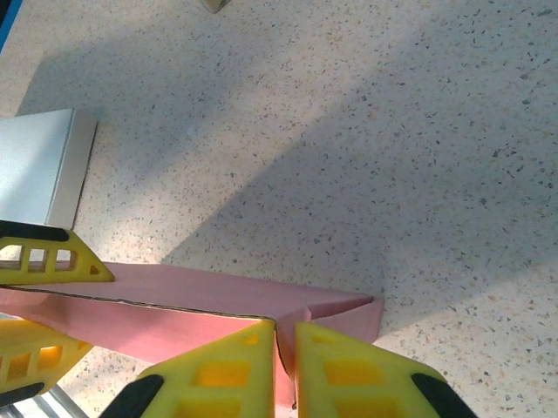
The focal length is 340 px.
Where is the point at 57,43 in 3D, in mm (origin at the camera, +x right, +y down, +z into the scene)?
(-311, -237, 472)

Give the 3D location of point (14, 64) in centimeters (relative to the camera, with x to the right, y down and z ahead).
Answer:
(-40.6, -22.7, 51.6)

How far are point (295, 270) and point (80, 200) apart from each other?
272 millimetres

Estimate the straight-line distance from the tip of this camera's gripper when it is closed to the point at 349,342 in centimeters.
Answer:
2.3

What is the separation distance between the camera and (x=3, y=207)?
38.5 centimetres

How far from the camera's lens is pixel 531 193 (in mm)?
199

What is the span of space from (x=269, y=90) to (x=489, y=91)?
16.7 centimetres

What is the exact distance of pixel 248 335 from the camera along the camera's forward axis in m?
0.081

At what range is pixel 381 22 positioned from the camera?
0.866 ft

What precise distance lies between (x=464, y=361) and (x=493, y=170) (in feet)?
0.384

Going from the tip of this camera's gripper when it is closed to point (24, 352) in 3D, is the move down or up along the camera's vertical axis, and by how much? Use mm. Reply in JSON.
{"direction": "down", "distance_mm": 25}

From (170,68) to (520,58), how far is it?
310 mm

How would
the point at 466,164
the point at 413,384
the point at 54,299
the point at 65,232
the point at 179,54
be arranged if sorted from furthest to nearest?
the point at 179,54 > the point at 466,164 > the point at 65,232 > the point at 54,299 > the point at 413,384

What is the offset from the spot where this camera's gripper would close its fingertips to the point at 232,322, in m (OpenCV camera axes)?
(-0.015, -0.003, 0.006)

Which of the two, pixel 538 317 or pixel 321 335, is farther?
pixel 538 317

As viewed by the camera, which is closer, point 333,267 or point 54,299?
point 54,299

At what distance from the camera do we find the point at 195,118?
1.075 ft

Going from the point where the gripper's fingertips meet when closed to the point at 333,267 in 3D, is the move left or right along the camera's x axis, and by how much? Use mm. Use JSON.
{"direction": "right", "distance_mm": 36}

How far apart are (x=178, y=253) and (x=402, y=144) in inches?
8.11

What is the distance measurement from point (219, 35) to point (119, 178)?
0.590 ft

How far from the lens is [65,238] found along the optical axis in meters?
0.158

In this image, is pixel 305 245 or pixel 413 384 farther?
pixel 305 245

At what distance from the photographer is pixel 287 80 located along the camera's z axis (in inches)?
11.47

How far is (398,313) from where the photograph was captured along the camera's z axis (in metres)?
0.217

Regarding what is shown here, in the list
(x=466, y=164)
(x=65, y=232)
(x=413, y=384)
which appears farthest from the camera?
(x=466, y=164)

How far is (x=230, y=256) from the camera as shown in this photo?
0.918ft

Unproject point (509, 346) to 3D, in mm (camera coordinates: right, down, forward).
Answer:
(128, 75, 189)
